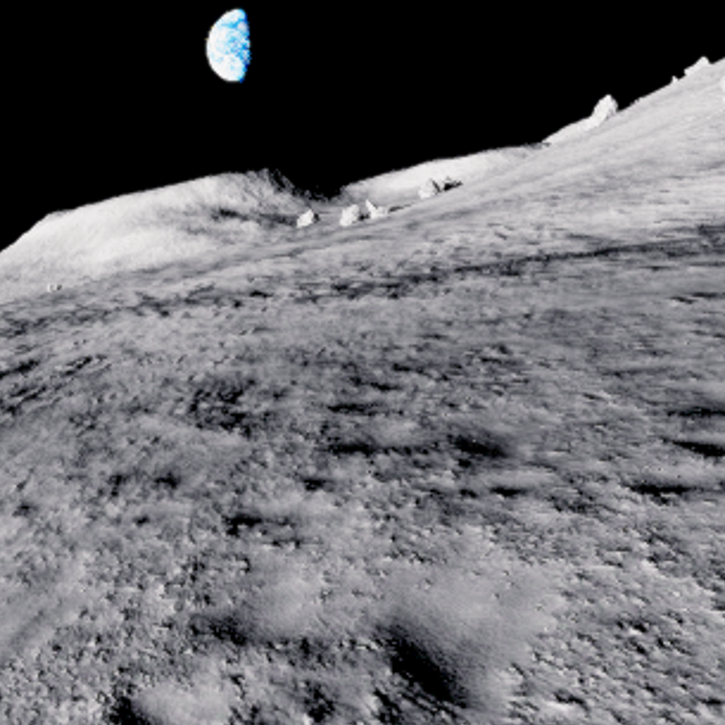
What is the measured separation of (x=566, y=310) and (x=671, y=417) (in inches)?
305

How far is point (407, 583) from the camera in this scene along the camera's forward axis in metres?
6.13

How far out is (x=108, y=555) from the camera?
7.85 meters

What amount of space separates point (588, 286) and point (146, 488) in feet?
41.6

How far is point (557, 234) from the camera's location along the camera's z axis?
32302 millimetres

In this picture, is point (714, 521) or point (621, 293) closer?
point (714, 521)

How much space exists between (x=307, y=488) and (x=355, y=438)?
1663 mm

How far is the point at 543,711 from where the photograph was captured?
4417mm

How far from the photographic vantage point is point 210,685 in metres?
5.24

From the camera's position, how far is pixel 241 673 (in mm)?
5310

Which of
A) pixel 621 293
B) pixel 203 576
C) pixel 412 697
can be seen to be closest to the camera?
pixel 412 697

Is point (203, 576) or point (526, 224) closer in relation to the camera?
point (203, 576)

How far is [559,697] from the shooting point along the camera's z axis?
451 centimetres

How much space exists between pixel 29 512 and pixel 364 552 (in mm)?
5266

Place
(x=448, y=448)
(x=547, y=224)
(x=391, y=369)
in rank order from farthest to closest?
(x=547, y=224)
(x=391, y=369)
(x=448, y=448)

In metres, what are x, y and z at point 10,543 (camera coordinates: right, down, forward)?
(-4.14, 2.12, 8.75)

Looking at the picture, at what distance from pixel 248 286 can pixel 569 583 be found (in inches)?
1419

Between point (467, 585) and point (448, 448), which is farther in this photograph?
point (448, 448)

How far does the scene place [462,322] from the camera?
56.8 ft

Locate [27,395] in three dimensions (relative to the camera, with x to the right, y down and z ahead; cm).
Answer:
(-867, 86, 1920)

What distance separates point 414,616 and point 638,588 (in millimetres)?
1586

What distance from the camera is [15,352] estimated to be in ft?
101

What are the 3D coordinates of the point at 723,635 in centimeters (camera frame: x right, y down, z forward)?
(219, 167, 480)
